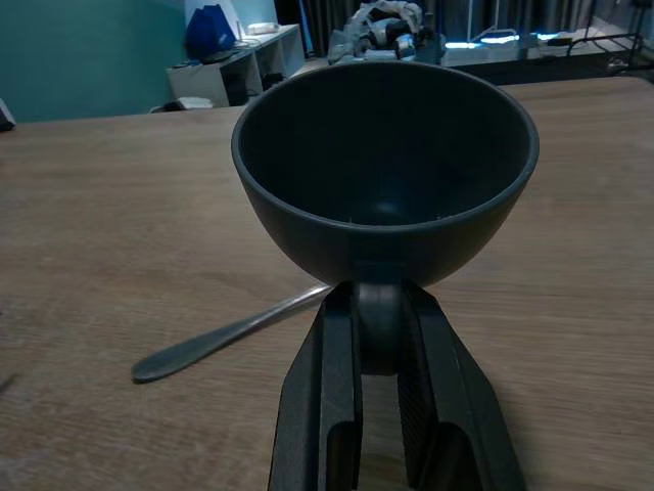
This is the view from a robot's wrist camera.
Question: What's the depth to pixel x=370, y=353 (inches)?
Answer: Roughly 3.7 in.

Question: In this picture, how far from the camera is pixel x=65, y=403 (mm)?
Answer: Roughly 207 mm.

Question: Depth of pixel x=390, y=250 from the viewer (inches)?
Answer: Roughly 3.8 in.

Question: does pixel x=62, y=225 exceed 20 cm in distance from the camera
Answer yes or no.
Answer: Yes.

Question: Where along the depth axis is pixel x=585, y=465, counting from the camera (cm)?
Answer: Roughly 15.0 cm.

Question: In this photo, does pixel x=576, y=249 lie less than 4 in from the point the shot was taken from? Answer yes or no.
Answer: No.

